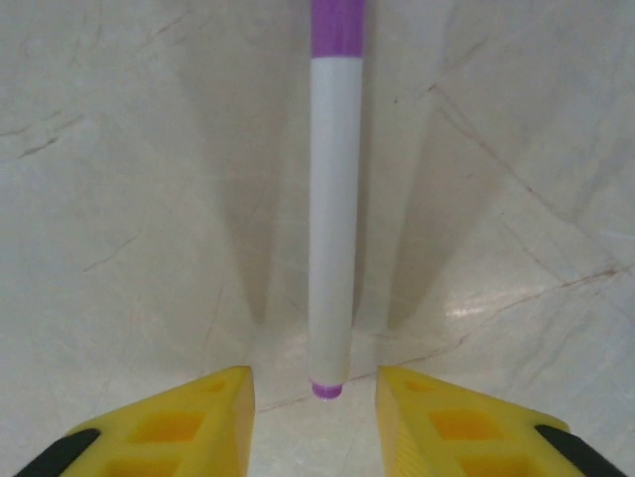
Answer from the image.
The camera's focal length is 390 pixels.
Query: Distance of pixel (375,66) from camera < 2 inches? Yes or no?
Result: No
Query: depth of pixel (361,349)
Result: That's 3.7 inches.
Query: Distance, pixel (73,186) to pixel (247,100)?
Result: Approximately 1.7 inches.
